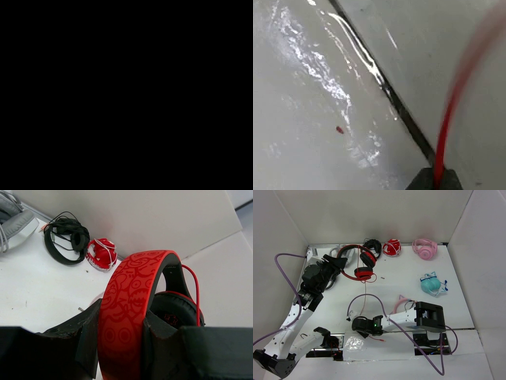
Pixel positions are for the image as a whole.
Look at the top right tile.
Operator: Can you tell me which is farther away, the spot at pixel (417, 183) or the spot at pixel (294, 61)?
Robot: spot at pixel (294, 61)
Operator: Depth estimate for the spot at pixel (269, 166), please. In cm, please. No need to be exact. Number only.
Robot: 17
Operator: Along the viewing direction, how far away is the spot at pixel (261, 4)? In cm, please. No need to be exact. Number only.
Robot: 15
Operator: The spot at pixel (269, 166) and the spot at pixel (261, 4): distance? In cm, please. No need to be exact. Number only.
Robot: 6
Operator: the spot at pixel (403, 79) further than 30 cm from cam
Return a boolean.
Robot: False
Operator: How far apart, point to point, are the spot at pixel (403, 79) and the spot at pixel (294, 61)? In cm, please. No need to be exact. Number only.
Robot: 4
